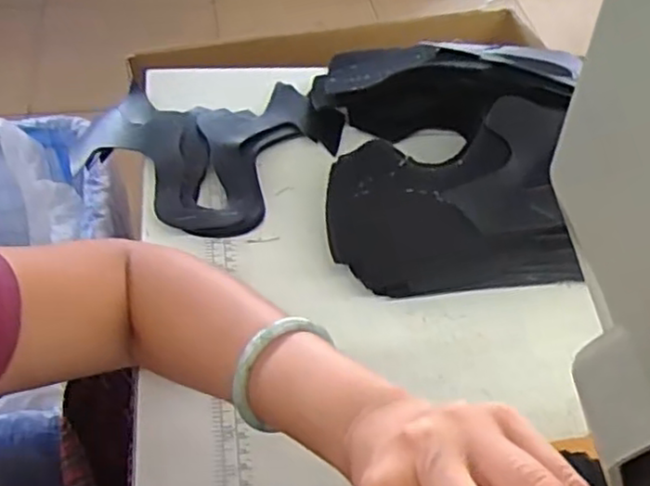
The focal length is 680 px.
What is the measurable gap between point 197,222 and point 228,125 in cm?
11.9

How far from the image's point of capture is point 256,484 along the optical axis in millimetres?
414

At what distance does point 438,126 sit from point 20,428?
0.48 meters

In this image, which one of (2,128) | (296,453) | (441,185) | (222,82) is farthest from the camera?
(2,128)

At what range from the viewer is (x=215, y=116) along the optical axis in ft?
2.04

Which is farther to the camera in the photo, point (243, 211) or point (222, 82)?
point (222, 82)

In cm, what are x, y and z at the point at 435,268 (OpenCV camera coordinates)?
(8.2, 1.9, 51.1)

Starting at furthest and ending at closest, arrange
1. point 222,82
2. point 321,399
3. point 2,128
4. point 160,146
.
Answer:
point 2,128, point 222,82, point 160,146, point 321,399

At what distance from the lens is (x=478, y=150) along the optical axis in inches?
20.81

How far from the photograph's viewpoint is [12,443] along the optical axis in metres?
0.61

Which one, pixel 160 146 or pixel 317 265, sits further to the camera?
pixel 160 146

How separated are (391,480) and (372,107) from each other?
450mm

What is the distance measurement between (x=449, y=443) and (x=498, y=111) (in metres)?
0.36

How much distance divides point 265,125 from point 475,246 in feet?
0.75

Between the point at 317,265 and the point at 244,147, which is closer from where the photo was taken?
the point at 317,265

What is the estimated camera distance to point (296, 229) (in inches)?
21.74

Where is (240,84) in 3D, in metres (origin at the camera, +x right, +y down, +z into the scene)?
(-0.087, -0.162, 0.700)

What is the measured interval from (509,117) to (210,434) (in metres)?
0.32

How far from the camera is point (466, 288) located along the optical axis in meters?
0.53

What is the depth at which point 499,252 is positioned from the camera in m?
0.50

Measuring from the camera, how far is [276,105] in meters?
0.65

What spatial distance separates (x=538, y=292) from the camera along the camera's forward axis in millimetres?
533

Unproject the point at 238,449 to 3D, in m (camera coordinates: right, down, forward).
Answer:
(-0.055, 0.130, 0.430)
